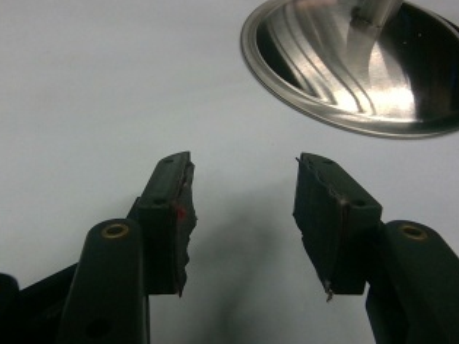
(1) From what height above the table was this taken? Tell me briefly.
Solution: The camera is at 112 mm.
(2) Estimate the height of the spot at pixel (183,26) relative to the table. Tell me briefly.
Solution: It's 0 mm up.
